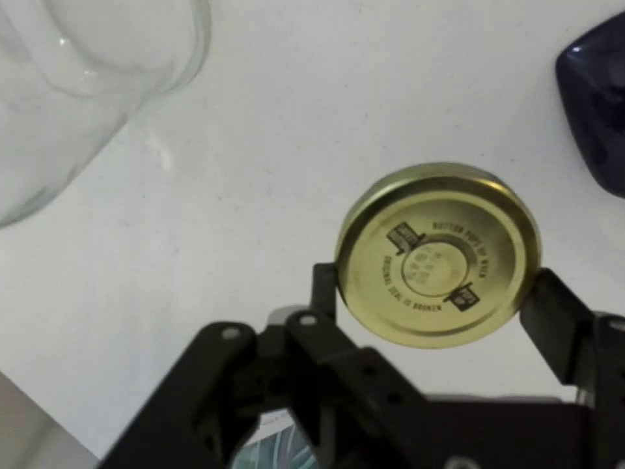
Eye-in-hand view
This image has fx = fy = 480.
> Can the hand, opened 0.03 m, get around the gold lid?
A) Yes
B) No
B)
